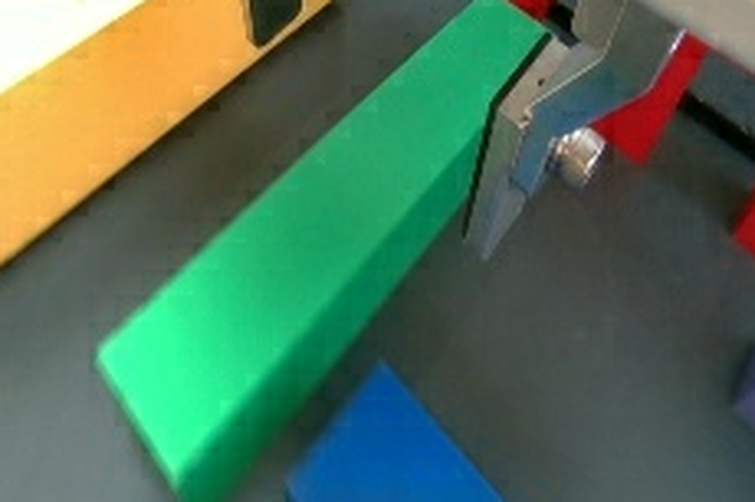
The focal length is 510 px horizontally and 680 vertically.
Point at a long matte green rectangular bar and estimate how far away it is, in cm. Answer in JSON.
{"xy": [215, 362], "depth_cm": 13.9}
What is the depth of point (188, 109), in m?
0.228
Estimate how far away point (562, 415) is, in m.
0.177
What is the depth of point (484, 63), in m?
0.209
